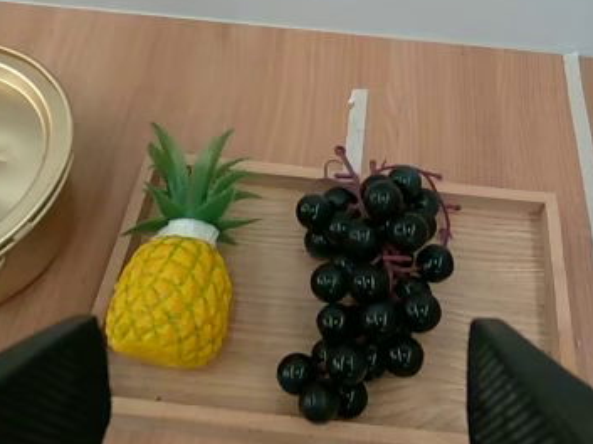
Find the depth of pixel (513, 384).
92 mm or so.
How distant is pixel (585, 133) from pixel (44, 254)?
It comes to 365 mm.
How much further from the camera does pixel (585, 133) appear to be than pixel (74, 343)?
Estimated 337 mm.
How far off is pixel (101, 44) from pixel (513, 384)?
The distance is about 477 mm.
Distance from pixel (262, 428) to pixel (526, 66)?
It's about 330 mm.
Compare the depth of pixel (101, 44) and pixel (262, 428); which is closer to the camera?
Pixel (262, 428).
